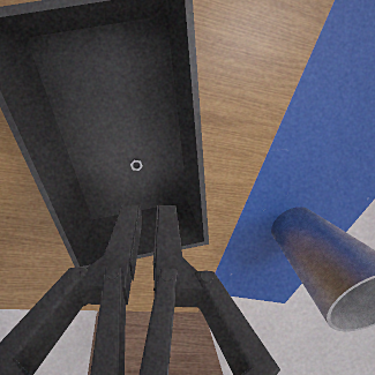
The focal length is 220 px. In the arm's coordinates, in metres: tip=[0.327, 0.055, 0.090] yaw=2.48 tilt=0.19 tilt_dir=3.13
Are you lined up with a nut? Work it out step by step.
Nut: at (136, 167)
Where the gripper would land: (143, 161)
Error right in the picture: about -0.006 m
Error up in the picture: about -0.005 m
Picture right, in the arm's axes = (cos(yaw), sin(yaw)) = (cos(2.48), sin(2.48)) = (-0.789, 0.614)
Picture up, in the arm's axes = (-sin(yaw), cos(yaw)) = (-0.614, -0.789)
Move = error right * picture right + error up * picture up = -0.006 * (-0.789, 0.614) + (-0.005) * (-0.614, -0.789) = (0.008, 0.000) m
Goal = tip + move = (0.327, 0.055) + (0.008, 0.000) = (0.335, 0.055) m
Distance to move = sqrt(0.008^2 + 0.000^2) = 0.008 m
Lined up (within 0.02 m)? 0.008 < 0.02, so yes
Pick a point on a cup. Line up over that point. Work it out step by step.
Cup: at (342, 270)
Where the gripper would land: (143, 161)
Error right in the picture: about 0.150 m
Error up in the picture: about -0.067 m
Picture right, in the arm's axes = (cos(yaw), sin(yaw)) = (cos(2.48), sin(2.48)) = (-0.789, 0.614)
Picture up, in the arm's axes = (-sin(yaw), cos(yaw)) = (-0.614, -0.789)
Move = error right * picture right + error up * picture up = 0.150 * (-0.789, 0.614) + (-0.067) * (-0.614, -0.789) = (-0.077, 0.145) m
Goal = tip + move = (0.327, 0.055) + (-0.077, 0.145) = (0.250, 0.200) m
Distance to move = sqrt((-0.077)^2 + 0.145^2) = 0.164 m
Lined up before the move (within 0.02 m)? 0.164 >= 0.02, so no
